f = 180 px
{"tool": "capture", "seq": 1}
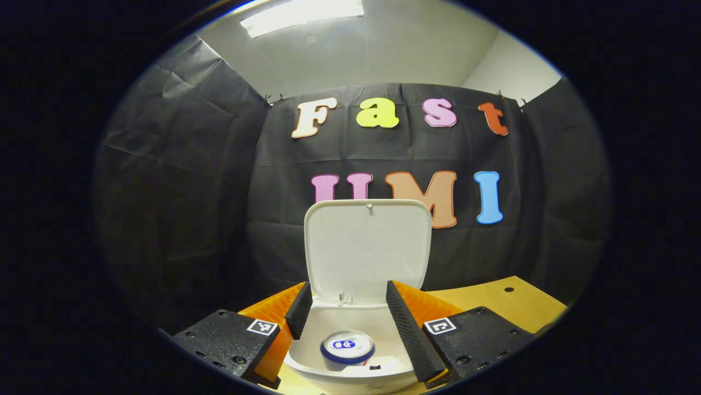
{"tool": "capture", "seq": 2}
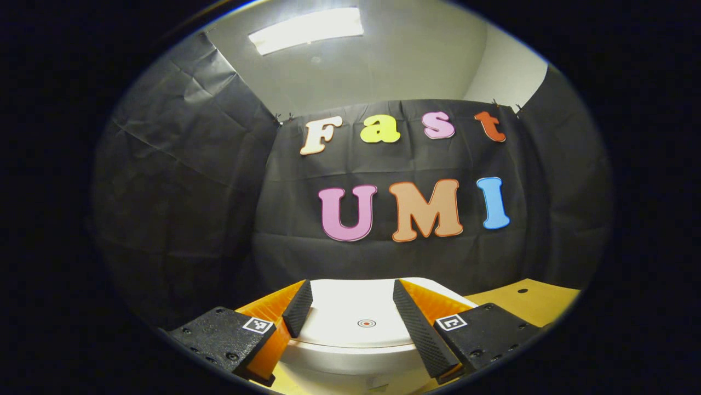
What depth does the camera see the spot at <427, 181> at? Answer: 764 mm
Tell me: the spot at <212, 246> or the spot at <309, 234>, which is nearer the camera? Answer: the spot at <212, 246>
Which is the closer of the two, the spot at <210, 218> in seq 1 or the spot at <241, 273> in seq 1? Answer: the spot at <210, 218> in seq 1
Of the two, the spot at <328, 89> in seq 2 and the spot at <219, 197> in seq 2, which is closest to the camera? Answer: the spot at <219, 197> in seq 2
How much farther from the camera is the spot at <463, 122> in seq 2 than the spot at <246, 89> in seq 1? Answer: 125 mm
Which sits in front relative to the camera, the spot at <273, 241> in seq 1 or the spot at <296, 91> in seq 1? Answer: the spot at <273, 241> in seq 1
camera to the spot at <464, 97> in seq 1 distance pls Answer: 700 mm
